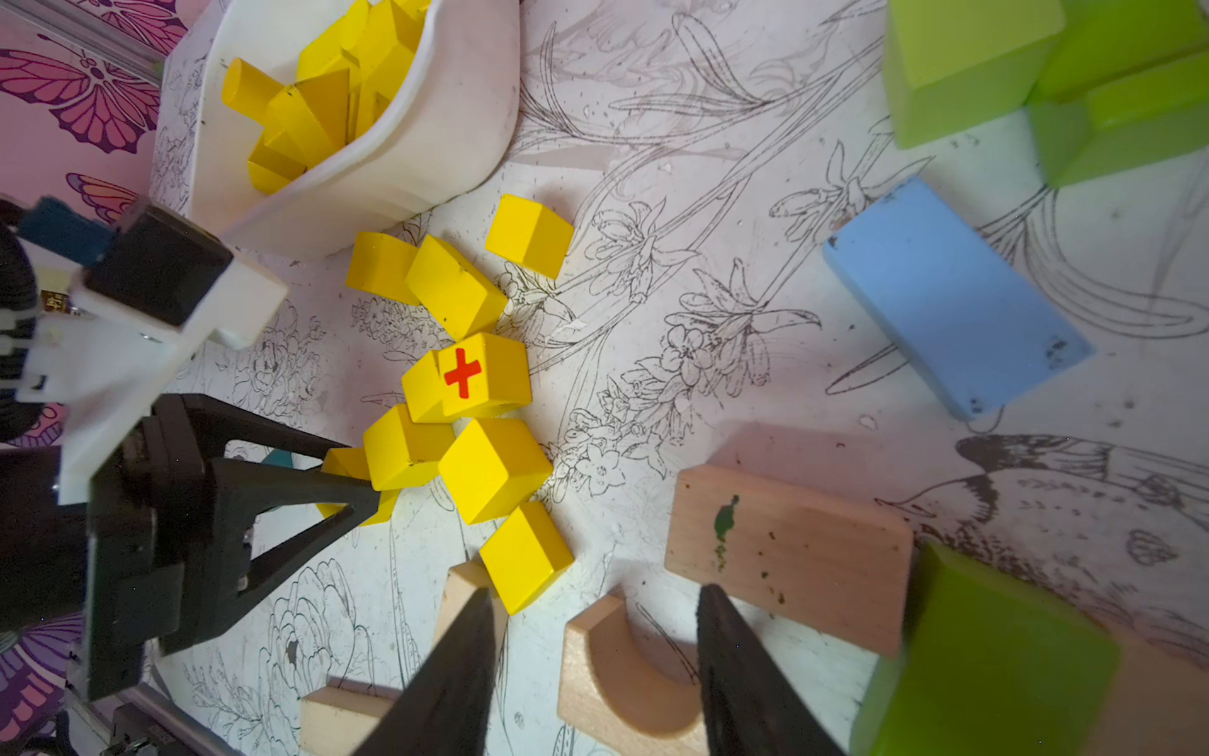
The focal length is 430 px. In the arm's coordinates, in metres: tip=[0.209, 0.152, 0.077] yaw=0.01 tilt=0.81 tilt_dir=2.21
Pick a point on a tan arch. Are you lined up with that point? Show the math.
Tan arch: pixel (627, 694)
Where the gripper would land if it went straight down: (668, 567)
Offset right in the image ≈ -0.018 m
Offset up in the image ≈ -0.042 m
Image right, in the arm's axes = (cos(yaw), sin(yaw)) = (cos(0.01), sin(0.01)) = (1.000, 0.010)
Image up, in the arm's axes = (-sin(yaw), cos(yaw)) = (-0.010, 1.000)
Move = offset right × image right + offset up × image up = -0.018 × (1.000, 0.010) + (-0.042) × (-0.010, 1.000) = (-0.018, -0.042) m
Goal = tip + move = (0.209, 0.152) + (-0.018, -0.042) = (0.191, 0.110) m
Distance to move = √((-0.018)² + (-0.042)²) = 0.046 m
Lined up (within 0.02 m)? 0.046 ≥ 0.02, so no
